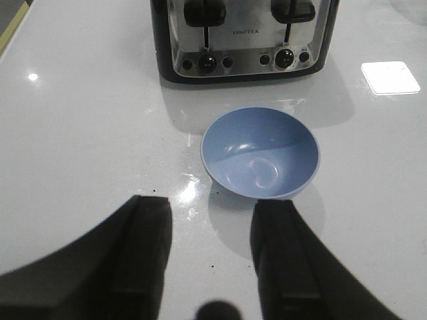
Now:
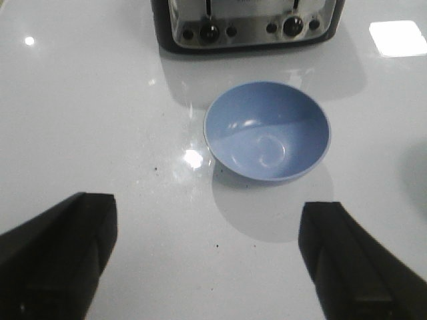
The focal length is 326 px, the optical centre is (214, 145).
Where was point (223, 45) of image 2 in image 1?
[220, 75]
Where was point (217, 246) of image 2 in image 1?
[212, 267]
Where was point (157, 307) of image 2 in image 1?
out of view
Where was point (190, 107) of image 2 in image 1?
[188, 134]
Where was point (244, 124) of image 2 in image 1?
[239, 147]
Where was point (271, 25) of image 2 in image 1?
[264, 57]
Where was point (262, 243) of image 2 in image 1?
hidden
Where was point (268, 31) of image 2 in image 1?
[261, 62]
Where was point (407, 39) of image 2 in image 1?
[393, 71]
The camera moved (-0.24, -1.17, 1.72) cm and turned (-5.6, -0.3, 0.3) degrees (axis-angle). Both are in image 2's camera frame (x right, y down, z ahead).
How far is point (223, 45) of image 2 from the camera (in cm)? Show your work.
In image 1: (220, 75)
Lens distortion: small
Without the rotation = (220, 75) rotated by (5.6, 0.3, -0.3) degrees = (221, 41)
Parallax in y = 41 - 45 = -4 px, too small to triangulate
Depth ≈ 45.8 cm
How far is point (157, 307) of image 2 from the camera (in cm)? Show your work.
In image 1: out of view, so can't triangulate
Depth ≈ 30.9 cm
